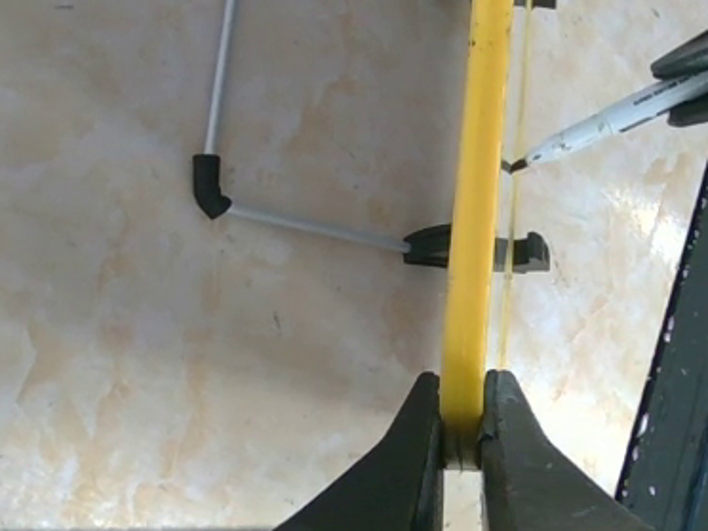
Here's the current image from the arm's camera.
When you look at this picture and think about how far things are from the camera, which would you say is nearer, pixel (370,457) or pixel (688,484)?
Pixel (370,457).
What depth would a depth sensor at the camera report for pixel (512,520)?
81 mm.
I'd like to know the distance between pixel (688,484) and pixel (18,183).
403 mm.
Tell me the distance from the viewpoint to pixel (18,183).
309 mm.
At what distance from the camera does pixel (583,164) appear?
466 mm.
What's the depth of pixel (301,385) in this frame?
358 mm.
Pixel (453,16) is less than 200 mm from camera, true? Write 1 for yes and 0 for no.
0
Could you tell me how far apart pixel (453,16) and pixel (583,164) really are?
115 mm.
